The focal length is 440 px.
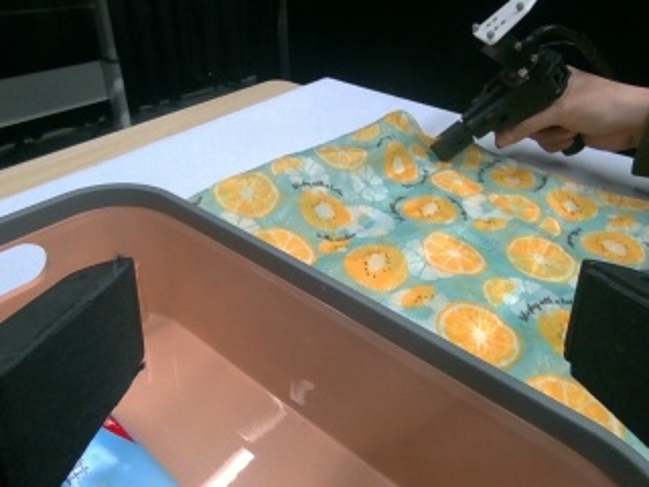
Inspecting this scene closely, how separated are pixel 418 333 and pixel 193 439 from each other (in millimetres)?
125

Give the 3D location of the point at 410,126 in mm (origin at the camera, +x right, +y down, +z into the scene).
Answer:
(99, -134, 511)

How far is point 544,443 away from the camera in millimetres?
145

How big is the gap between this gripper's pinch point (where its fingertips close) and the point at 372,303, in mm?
64

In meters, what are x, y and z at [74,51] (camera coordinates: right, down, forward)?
(-1.024, -0.783, 1.758)

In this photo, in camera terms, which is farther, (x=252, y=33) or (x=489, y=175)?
(x=252, y=33)

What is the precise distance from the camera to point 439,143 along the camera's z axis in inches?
18.13

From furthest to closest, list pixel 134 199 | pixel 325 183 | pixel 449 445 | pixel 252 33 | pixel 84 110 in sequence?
1. pixel 252 33
2. pixel 84 110
3. pixel 325 183
4. pixel 134 199
5. pixel 449 445

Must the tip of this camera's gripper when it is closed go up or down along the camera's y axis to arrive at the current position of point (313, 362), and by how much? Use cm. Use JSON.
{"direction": "down", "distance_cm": 4.7}

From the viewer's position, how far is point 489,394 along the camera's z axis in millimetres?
151

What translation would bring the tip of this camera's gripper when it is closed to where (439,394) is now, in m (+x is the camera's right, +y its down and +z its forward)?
(0.036, 0.049, 0.050)

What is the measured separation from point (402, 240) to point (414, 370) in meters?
0.189

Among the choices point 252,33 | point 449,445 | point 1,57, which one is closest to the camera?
point 449,445

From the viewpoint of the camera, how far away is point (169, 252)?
0.237 m

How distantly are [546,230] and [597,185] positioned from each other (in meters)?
0.128

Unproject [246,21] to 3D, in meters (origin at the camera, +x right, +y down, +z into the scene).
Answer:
(-0.458, -1.298, 2.553)

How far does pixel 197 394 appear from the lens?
0.229 metres

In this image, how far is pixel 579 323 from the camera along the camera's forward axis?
3.45 inches

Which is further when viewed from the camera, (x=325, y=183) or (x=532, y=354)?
(x=325, y=183)

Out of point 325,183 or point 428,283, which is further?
point 325,183

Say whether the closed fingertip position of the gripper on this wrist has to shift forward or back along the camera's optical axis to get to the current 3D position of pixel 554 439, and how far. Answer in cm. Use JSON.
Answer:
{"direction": "forward", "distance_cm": 2.8}

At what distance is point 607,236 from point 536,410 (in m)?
0.284

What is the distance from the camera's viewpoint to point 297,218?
0.355m

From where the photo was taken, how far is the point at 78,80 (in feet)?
5.235

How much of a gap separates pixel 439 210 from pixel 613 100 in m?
0.191

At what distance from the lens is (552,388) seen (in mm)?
242

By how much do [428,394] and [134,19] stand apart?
235.1cm
